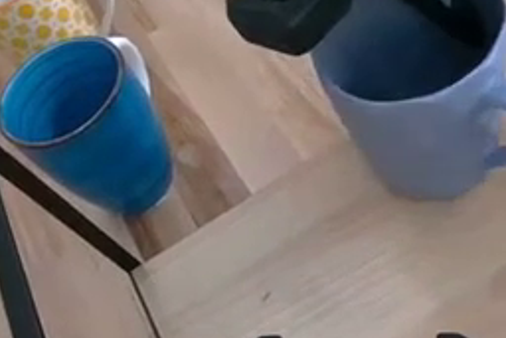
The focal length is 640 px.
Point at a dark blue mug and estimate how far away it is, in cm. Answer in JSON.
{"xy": [105, 125], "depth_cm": 37.9}
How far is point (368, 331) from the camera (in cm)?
32.8
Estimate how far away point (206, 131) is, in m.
0.485
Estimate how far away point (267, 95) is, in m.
0.485
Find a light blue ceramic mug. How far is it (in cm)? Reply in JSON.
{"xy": [386, 60], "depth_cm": 31.4}
